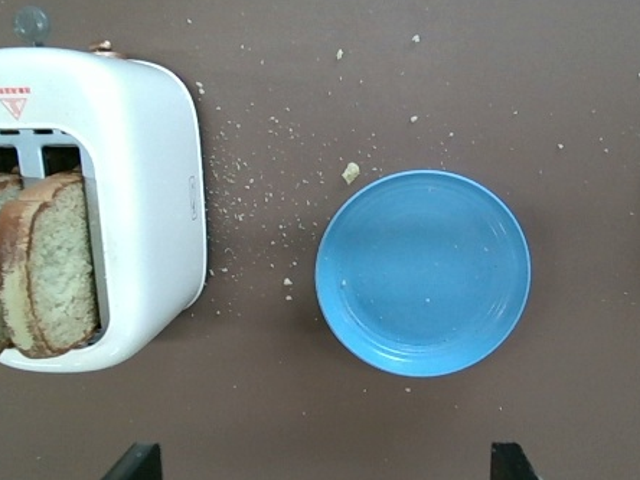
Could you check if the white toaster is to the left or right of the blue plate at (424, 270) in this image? left
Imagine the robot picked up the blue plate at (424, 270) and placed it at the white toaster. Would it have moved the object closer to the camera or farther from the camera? closer
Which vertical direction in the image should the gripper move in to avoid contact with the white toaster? down
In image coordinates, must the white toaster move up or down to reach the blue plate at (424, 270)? down
